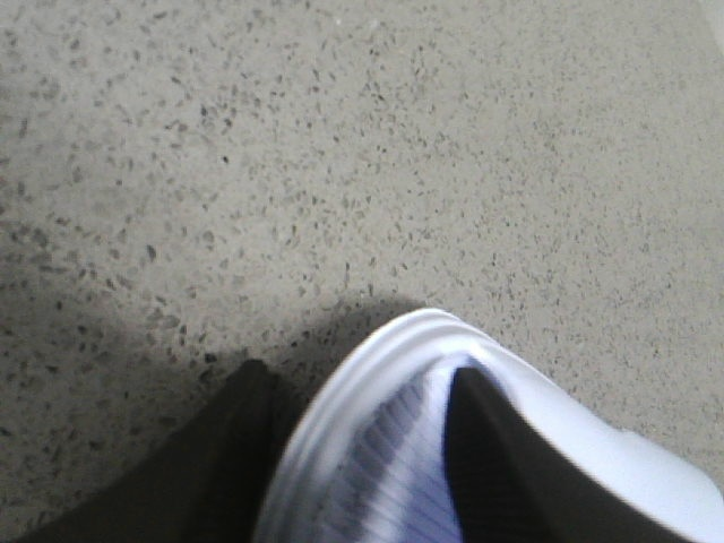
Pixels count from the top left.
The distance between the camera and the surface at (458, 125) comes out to 18.8 cm.
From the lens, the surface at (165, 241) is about 11.9 cm away.
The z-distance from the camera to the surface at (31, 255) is 10.3 cm.
